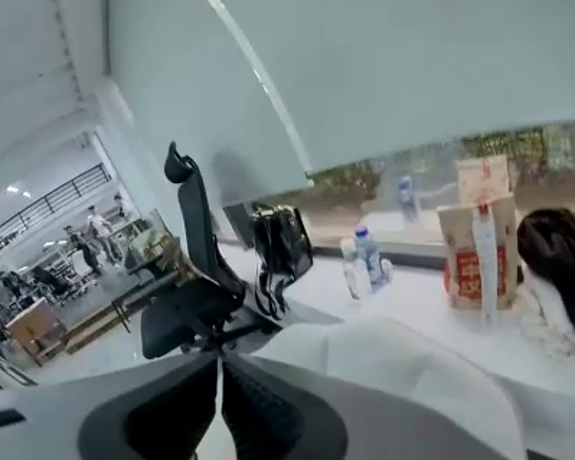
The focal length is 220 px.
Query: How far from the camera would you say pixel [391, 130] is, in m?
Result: 0.505 metres.
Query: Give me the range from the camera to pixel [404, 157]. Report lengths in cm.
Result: 70.6 centimetres.
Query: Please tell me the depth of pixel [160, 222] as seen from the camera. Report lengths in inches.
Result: 96.1 inches.
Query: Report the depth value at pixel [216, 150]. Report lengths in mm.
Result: 1045 millimetres.
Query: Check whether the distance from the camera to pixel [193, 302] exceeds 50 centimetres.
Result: Yep.
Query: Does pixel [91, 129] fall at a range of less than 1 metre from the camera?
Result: Nope.
